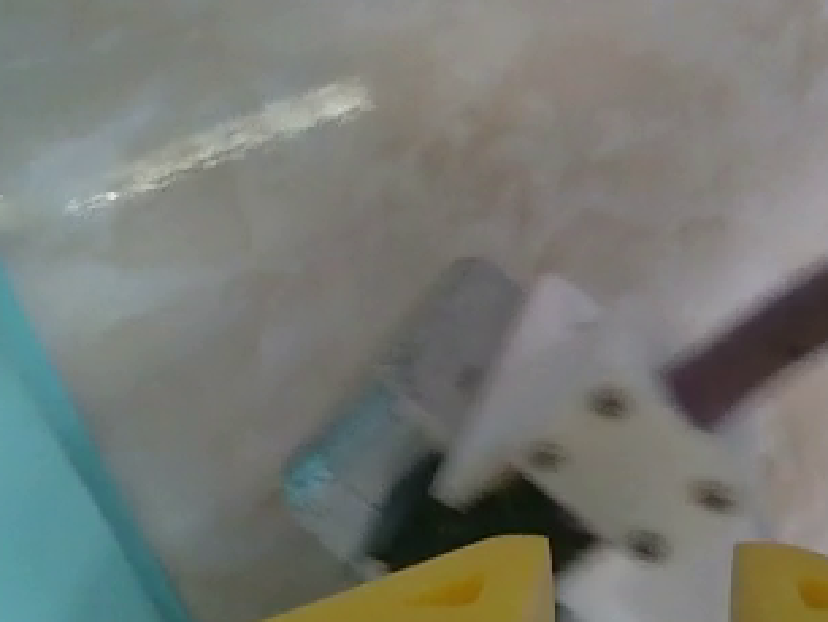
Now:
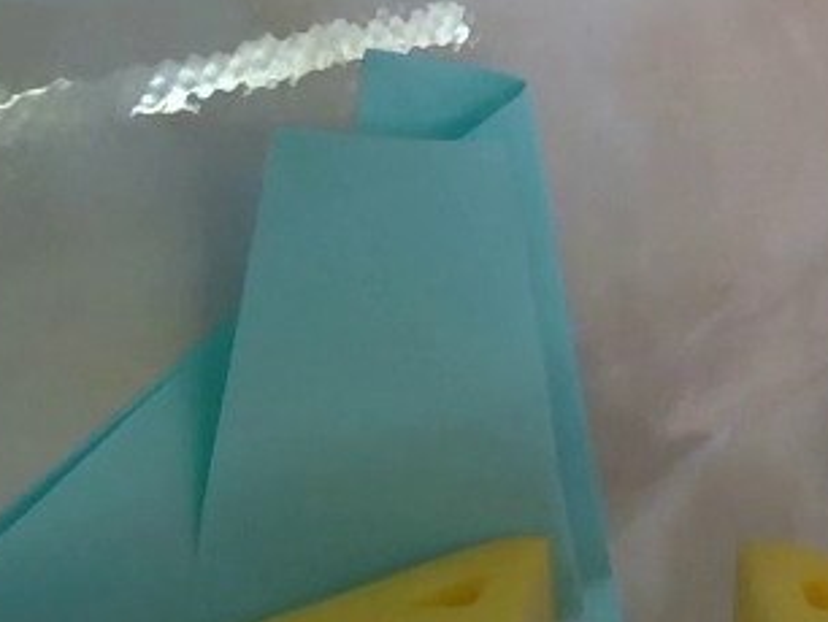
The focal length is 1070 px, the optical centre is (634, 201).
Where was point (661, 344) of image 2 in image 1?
[76, 43]
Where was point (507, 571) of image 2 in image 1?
on the gripper
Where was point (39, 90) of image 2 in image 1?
out of view
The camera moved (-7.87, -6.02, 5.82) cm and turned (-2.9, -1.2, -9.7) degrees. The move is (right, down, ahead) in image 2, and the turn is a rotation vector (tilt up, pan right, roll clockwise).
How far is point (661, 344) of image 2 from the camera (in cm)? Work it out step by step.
Same point in image 1: (76, 43)
Lens distortion: small
Without the rotation = (76, 43) rotated by (2.9, 1.2, 9.7) degrees = (137, -101)
Shift in x = 137 - 661 = -524 px
Pixels from centre = 137 - 634 = -497 px
Depth = (focal length · move right - pixels from centre · move ahead) / shift = (1070 · (-7.87) - (-497) · 5.82) / (-524) = (-8420.9 - (-2892.54)) / (-524) = -5528.36 / (-524) = 10.6 cm
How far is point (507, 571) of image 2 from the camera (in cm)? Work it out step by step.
Same point in image 1: it moves with the camera, so can't triangulate
Depth ≈ 8.2 cm
